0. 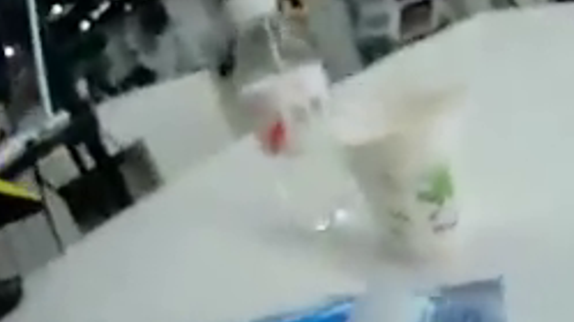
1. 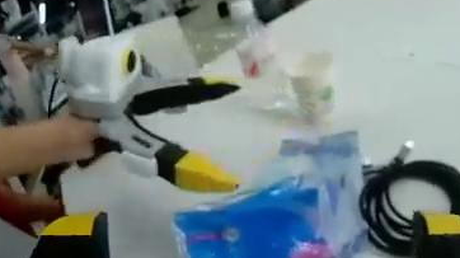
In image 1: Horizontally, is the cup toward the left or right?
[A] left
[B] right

[B] right

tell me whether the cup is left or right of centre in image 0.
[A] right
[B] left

[A] right

